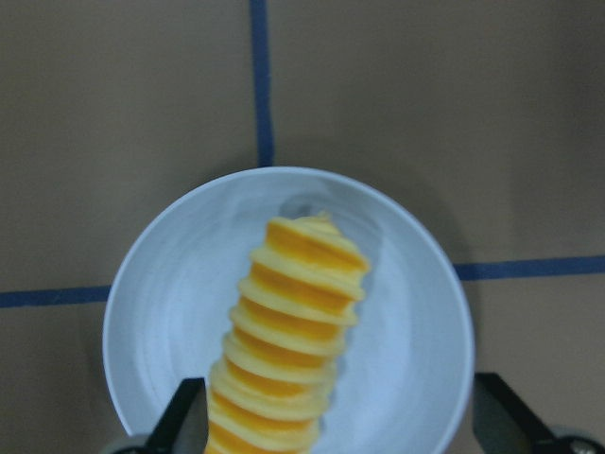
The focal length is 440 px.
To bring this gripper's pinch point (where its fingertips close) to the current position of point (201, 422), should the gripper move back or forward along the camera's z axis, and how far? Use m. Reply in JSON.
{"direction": "back", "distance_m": 0.021}

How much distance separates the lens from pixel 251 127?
0.868ft

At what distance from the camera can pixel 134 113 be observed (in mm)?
271

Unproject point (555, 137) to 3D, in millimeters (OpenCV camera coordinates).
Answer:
(141, -50, 247)

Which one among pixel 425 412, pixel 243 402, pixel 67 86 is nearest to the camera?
pixel 243 402

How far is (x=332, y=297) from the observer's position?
22.7 centimetres

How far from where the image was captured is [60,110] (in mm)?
276

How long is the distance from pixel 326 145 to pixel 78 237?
0.169m

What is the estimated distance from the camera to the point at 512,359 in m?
0.261

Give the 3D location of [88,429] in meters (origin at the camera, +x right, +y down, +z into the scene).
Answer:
(-0.145, 0.136, 0.294)

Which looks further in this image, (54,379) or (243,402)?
(54,379)

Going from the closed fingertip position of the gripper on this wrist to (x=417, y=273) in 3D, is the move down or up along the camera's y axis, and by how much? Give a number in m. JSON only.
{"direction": "up", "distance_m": 0.032}

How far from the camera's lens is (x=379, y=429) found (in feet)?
0.853

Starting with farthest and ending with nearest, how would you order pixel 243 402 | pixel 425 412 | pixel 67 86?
pixel 67 86, pixel 425 412, pixel 243 402

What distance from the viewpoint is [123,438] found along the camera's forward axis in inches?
11.46

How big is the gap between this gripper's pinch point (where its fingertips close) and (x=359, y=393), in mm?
120

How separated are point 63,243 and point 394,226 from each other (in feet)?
0.687

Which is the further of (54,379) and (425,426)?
(54,379)

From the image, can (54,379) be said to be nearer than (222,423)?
No

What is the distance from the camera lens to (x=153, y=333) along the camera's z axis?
0.274 m

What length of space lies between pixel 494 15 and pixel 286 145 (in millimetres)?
137

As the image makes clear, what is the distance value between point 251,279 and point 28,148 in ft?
0.575

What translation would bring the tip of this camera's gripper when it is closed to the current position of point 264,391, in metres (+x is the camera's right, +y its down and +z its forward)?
(-0.032, 0.025, 0.063)

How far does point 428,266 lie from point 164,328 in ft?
0.540

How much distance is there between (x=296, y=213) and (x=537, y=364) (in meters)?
0.168

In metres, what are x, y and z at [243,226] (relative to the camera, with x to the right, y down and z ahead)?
(-0.037, 0.000, 0.264)

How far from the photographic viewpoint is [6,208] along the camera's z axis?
0.936ft
